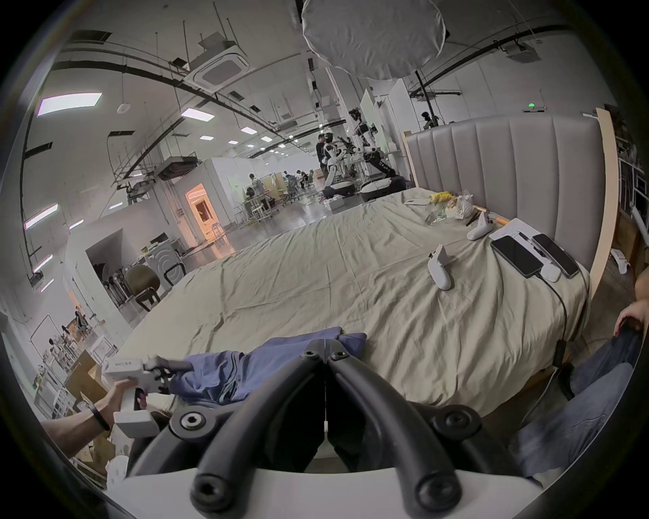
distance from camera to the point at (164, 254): 226.4 cm
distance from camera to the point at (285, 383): 6.7 cm
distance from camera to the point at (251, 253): 110.0 cm
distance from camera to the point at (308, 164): 699.6 cm
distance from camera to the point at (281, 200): 684.4 cm
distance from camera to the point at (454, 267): 40.7 cm
